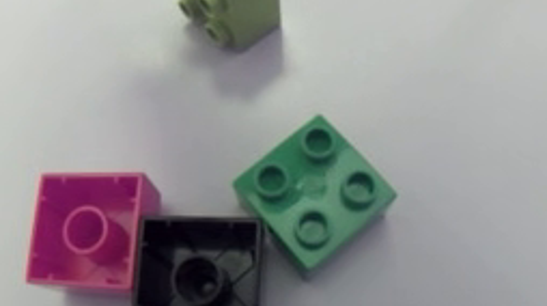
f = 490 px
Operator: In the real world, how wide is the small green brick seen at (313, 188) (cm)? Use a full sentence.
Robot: A gripper closing on the small green brick seen at (313, 188) needs an opening of about 3.1 centimeters.
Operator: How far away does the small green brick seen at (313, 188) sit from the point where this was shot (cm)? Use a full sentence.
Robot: Measured from the camera, the small green brick seen at (313, 188) is 12.6 centimeters away.
